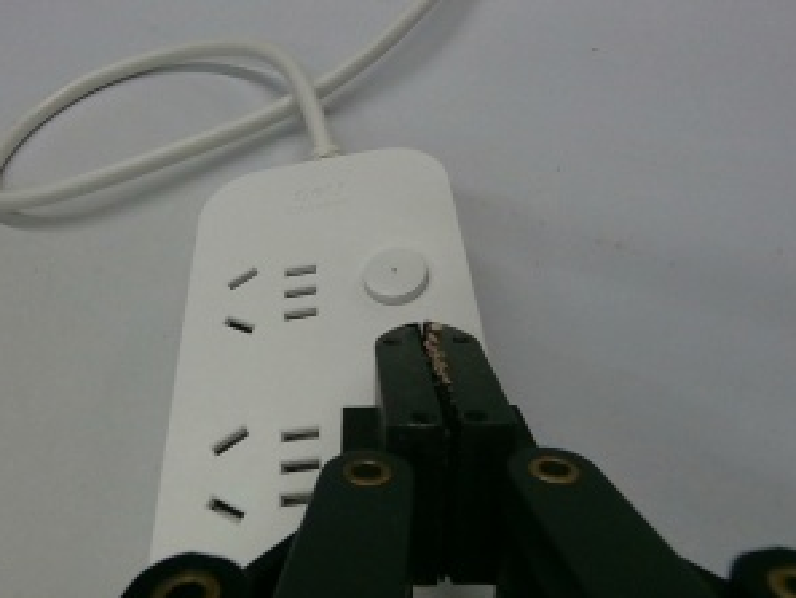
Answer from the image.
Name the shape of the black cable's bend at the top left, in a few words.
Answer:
The cable is white; it forms a loop.
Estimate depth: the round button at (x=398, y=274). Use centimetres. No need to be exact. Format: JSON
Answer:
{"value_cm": 13}
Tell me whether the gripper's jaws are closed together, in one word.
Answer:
Yes
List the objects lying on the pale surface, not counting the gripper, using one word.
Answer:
Powerstrip
